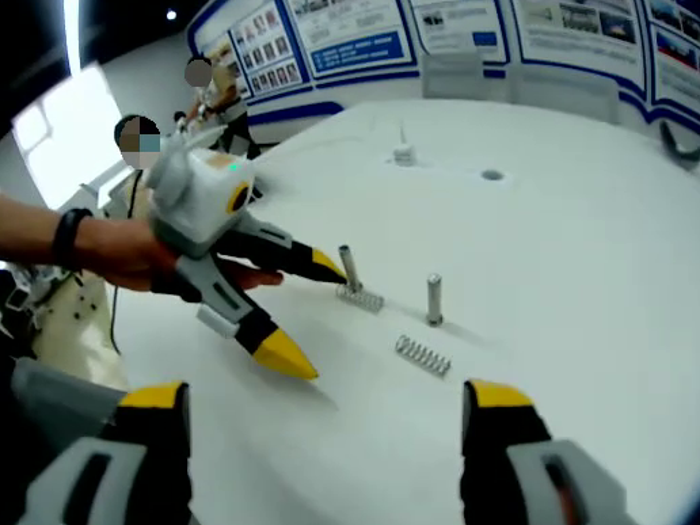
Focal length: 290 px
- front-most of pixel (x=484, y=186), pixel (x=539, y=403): pixel (x=539, y=403)
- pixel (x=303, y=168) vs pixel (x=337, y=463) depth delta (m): 0.449
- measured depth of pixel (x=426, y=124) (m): 0.696
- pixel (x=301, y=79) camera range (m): 2.534
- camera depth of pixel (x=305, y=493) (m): 0.161
